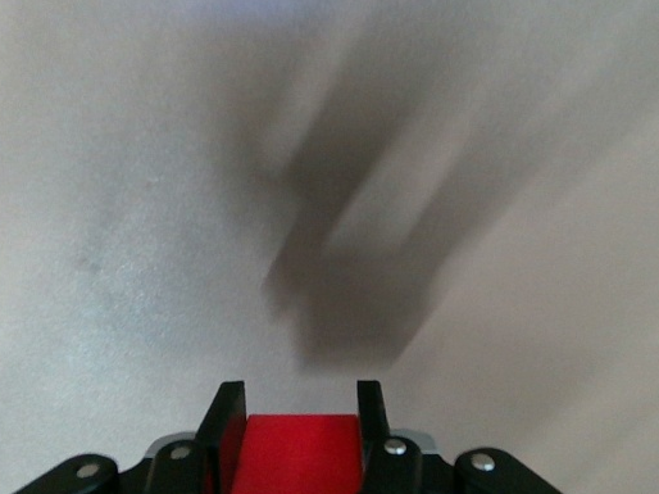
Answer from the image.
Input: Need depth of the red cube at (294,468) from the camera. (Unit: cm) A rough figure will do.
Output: Around 13 cm.
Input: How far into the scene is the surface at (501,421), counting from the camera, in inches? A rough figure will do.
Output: Around 8 in.
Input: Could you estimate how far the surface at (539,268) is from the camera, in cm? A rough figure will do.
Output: Around 17 cm.
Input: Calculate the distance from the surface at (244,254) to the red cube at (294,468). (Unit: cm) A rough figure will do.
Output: Around 7 cm.
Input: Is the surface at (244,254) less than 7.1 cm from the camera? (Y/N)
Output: N.
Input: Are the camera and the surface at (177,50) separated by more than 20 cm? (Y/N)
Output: N.
